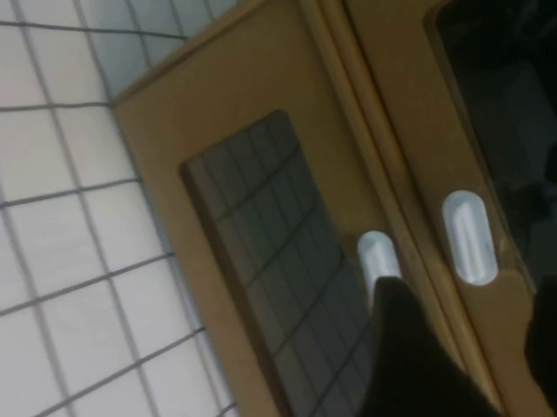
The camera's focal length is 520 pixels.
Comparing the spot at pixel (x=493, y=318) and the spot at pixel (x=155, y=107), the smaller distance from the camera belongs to the spot at pixel (x=493, y=318).
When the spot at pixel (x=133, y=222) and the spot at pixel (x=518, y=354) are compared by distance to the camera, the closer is the spot at pixel (x=518, y=354).
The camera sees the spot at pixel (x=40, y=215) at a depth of 27.0 cm.
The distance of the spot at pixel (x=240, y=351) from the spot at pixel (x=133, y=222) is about 9.6 cm.
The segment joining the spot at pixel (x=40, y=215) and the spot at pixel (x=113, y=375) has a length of 9.0 cm.
